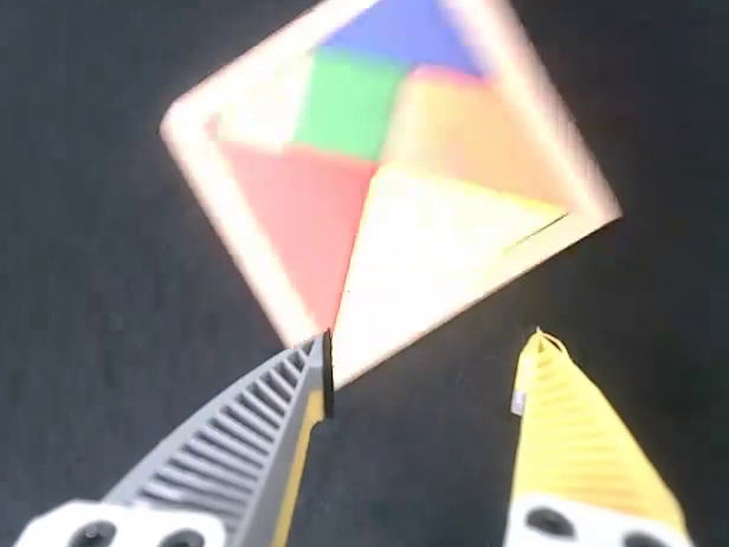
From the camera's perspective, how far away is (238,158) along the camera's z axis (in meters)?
0.20

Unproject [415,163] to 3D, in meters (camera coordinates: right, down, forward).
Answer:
(0.019, -0.040, 0.198)

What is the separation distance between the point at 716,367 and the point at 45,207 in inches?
10.36

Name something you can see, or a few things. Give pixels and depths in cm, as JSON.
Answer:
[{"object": "red triangle", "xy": [301, 216], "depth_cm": 20.3}]

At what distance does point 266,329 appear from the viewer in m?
0.21

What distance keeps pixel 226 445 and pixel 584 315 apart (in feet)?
0.49

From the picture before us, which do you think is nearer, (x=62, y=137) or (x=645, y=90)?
(x=645, y=90)

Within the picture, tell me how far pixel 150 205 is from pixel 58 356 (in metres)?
0.08

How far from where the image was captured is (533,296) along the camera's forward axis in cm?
19.9

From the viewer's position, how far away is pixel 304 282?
205mm

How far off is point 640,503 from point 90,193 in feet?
0.70

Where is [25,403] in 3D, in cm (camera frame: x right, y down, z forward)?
(-14.4, 5.5, 22.8)

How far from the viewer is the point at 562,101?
0.627ft

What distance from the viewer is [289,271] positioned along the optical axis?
20.5 centimetres

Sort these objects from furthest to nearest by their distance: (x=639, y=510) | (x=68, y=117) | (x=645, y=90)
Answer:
(x=68, y=117) > (x=645, y=90) > (x=639, y=510)

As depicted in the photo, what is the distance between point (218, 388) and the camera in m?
0.22

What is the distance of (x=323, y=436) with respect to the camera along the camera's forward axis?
0.700ft

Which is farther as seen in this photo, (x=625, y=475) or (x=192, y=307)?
(x=192, y=307)
